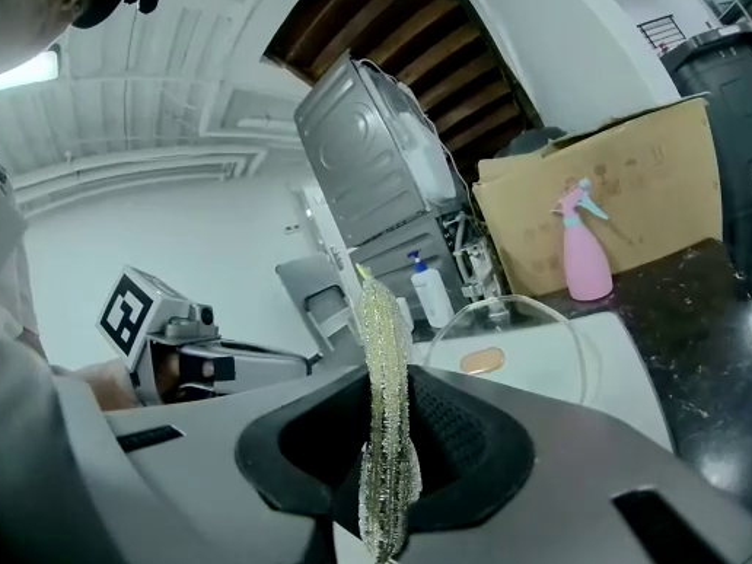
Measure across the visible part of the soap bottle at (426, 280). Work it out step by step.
Actual size ~ 19.6 cm
Endpoints: (414, 250), (445, 324)
Apparent size = sqrt((445 - 414)**2 + (324 - 250)**2) = 80 px
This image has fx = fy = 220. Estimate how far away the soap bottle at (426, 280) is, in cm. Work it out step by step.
Depth = focal length * actual size / apparent size = 220 * 19.6 / 80 = 53.9 cm
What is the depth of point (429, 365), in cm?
44.8
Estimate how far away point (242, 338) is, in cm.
166.2
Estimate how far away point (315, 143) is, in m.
1.01
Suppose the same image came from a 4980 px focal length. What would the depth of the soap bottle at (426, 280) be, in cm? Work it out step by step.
Depth = focal length * actual size / apparent size = 4980 * 19.6 / 80 = 1220.1 cm
